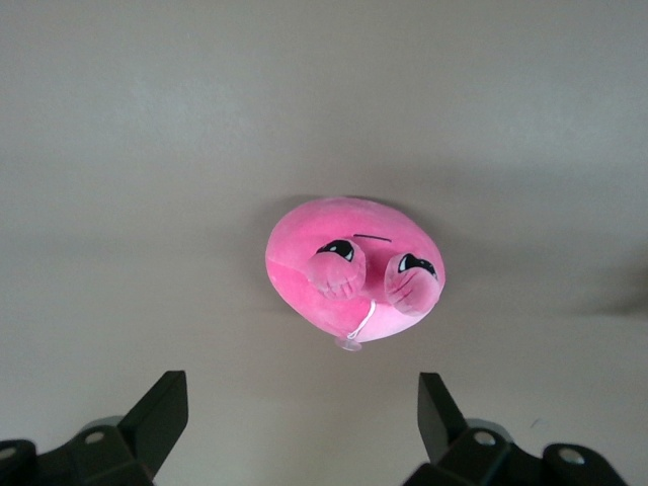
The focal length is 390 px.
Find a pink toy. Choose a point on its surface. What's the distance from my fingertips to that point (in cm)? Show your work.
Where the fingertips would meet: pixel (302, 395), depth ~ 16.4 cm
Pink toy: pixel (351, 263), depth ~ 30.8 cm
Forward = object depth - fingertip depth = 30.8 - 16.4 = 14.4 cm
Right of the fingertips ~ 3.0 cm
Down from the fingertips ~ -4.9 cm
Straight-line distance = sqrt(forward**2 + right**2 + down**2) = sqrt(14.4**2 + 3.0**2 + (-4.9)**2) = 15.5 cm
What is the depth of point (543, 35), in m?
0.434
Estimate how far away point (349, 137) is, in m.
0.461
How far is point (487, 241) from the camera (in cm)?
49.4
